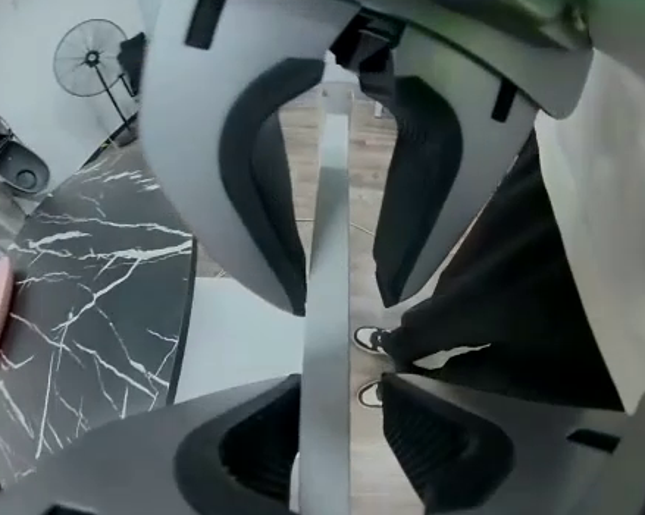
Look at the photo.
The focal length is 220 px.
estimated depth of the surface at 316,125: 168cm
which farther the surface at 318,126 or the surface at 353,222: The surface at 318,126
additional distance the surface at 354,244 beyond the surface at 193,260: 85cm
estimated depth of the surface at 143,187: 33cm
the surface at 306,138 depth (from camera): 157cm
